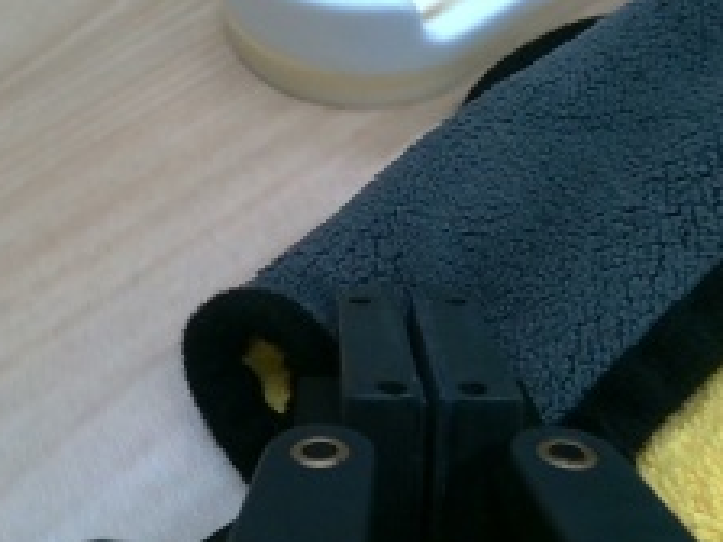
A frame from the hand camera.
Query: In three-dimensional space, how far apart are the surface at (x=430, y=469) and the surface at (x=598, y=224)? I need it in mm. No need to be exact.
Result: 61 mm
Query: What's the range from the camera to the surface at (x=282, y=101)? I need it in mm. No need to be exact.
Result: 153 mm
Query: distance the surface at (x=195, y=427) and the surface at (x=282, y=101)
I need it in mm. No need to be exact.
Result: 77 mm
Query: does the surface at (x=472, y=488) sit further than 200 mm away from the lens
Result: no
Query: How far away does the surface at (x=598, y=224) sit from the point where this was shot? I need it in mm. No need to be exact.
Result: 118 mm
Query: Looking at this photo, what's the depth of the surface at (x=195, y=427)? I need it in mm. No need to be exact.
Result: 108 mm
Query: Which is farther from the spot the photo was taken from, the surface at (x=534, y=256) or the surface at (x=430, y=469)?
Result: the surface at (x=534, y=256)
